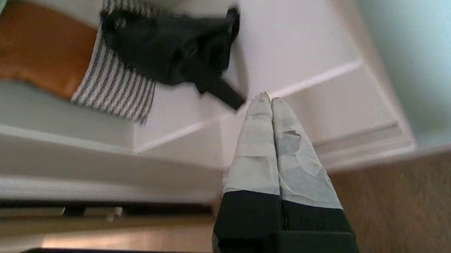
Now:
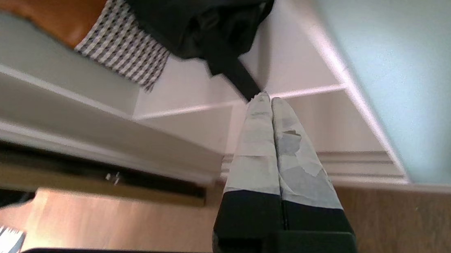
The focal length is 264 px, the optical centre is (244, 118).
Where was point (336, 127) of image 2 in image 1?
[317, 120]
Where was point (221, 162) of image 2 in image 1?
[221, 177]
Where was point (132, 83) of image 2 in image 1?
[126, 120]
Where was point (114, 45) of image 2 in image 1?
[105, 90]
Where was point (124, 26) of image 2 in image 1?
[112, 70]
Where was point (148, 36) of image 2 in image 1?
[135, 75]
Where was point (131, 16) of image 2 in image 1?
[116, 60]
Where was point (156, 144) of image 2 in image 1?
[158, 172]
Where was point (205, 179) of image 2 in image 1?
[210, 196]
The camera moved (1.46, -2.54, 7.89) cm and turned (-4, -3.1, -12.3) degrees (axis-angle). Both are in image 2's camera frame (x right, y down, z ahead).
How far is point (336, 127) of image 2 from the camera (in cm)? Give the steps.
In image 1: (317, 120)
Lens distortion: small
With the camera's turn undone = (317, 120) rotated by (4, 3.1, 12.3) degrees = (332, 119)
Shift in y = 119 - 127 = -8 px, too small to triangulate
Depth by eye ≈ 89.8 cm
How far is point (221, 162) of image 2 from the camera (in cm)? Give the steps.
In image 1: (221, 177)
Lens distortion: small
With the camera's turn undone = (221, 177) rotated by (4, 3.1, 12.3) degrees = (226, 153)
Shift in y = 153 - 162 = -9 px, too small to triangulate
Depth by eye ≈ 110.6 cm
